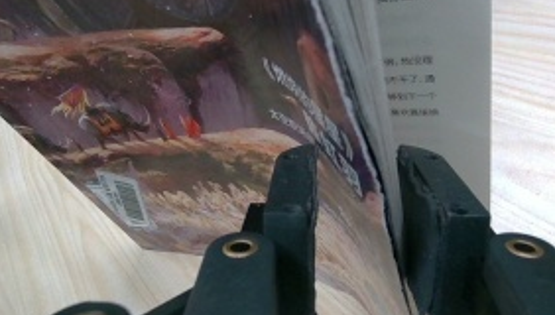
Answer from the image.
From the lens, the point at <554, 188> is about 185 millimeters away.
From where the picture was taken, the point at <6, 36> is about 137 millimeters away.
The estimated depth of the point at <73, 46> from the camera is 127 millimeters.
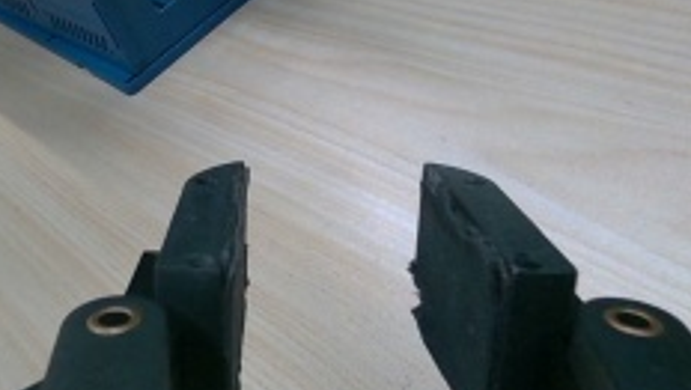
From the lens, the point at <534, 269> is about 73 millimeters away.
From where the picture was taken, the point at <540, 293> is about 74 millimeters away.
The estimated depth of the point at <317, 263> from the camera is 202 millimeters.
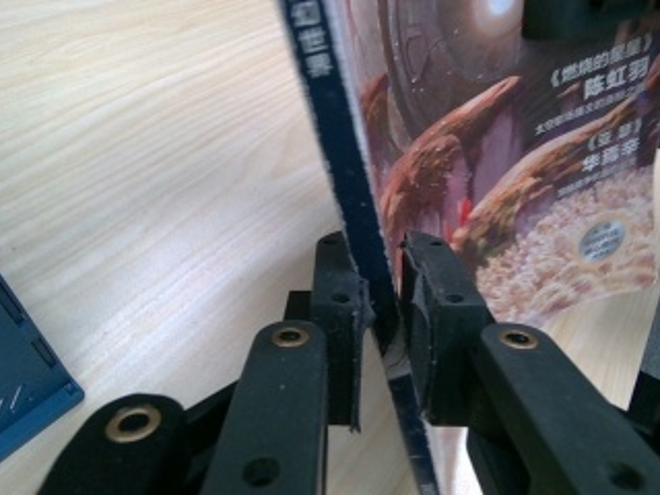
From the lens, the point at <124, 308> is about 219 millimeters away.
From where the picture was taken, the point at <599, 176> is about 198 millimeters away.
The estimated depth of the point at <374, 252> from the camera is 82 millimeters.
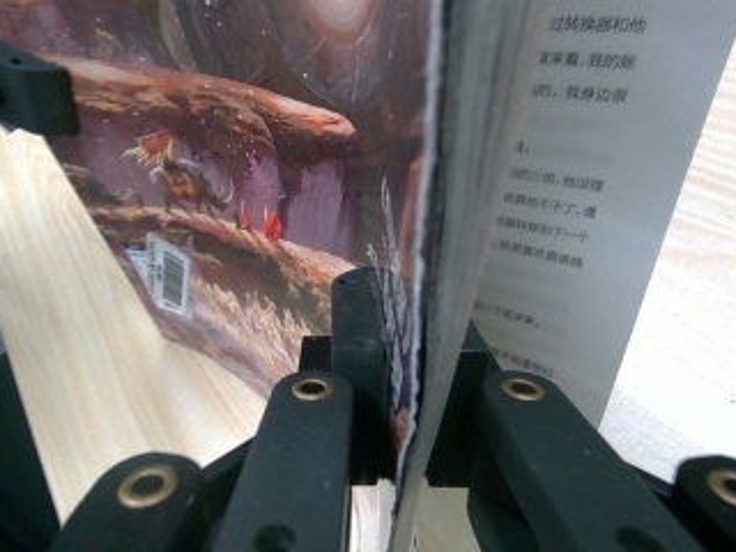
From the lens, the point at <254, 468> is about 53 millimeters away.
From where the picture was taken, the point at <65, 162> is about 168 millimeters away.
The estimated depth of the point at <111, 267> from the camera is 280 millimeters.
